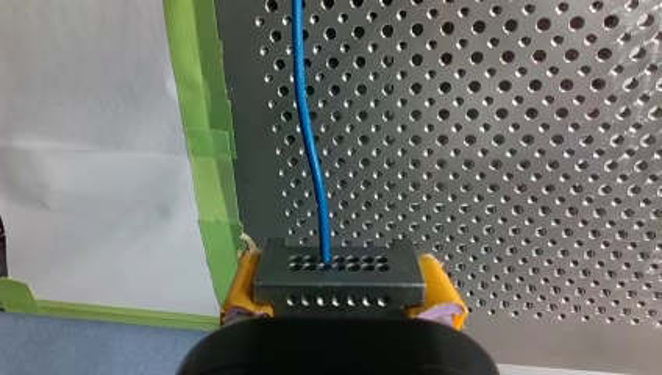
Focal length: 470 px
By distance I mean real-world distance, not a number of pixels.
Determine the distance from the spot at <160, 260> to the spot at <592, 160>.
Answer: 15.7 in
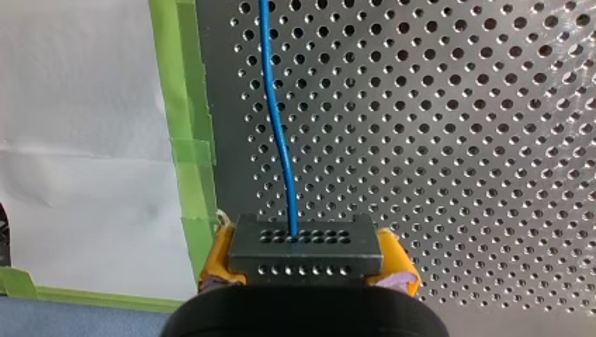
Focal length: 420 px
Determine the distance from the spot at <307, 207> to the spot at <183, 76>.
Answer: 6.5 in
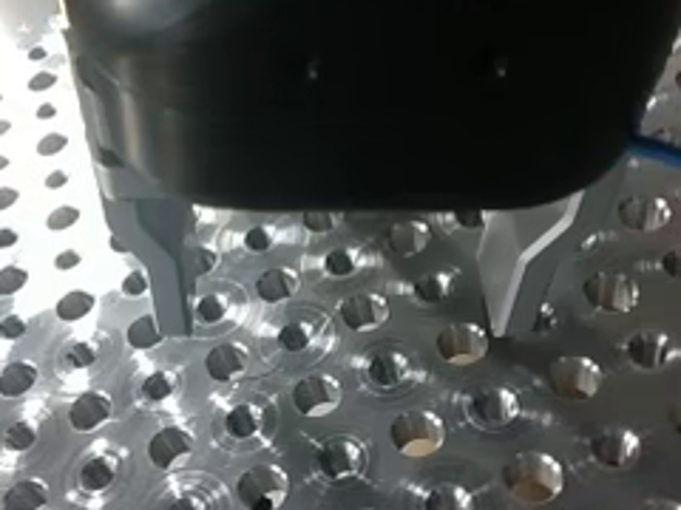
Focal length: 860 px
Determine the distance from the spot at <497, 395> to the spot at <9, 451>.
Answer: 3.6 in
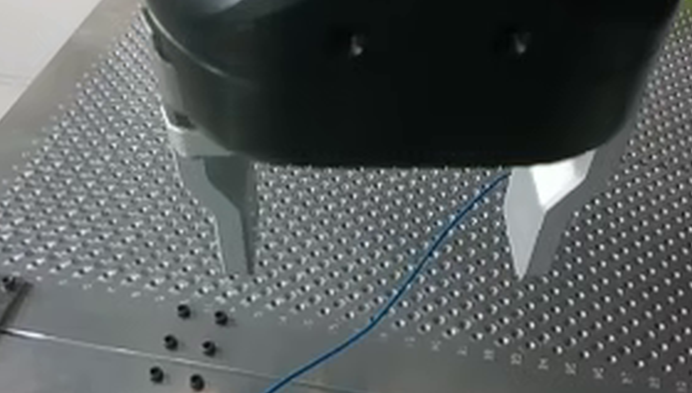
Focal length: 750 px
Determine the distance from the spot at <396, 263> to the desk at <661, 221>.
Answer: 9.8 in
